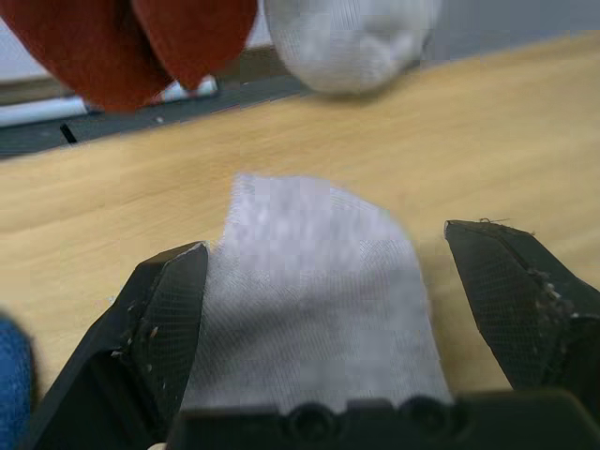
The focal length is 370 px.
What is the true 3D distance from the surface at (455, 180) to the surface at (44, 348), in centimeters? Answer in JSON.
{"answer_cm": 15.5}
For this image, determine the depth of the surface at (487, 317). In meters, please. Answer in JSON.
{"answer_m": 0.088}
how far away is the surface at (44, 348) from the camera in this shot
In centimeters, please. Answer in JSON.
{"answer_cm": 11.2}
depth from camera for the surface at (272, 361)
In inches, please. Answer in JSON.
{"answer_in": 3.9}
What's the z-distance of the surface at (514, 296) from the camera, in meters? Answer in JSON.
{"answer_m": 0.075}
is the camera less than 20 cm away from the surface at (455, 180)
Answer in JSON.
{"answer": true}
